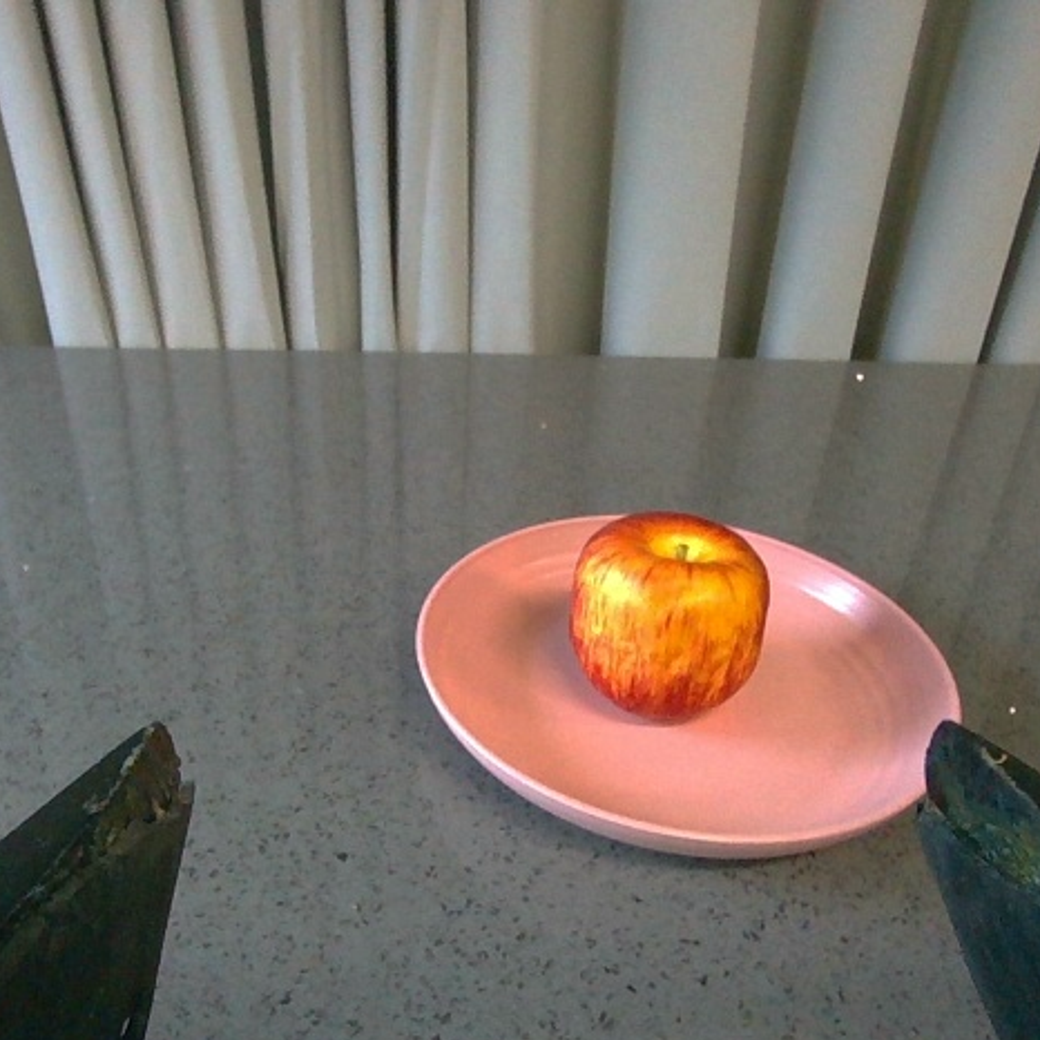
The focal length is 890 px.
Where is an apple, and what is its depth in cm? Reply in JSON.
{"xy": [668, 585], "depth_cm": 29.5}
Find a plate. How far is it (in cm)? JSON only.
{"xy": [806, 759], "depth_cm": 31.2}
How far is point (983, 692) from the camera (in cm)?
35.6
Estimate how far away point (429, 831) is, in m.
0.286
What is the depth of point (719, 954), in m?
0.249
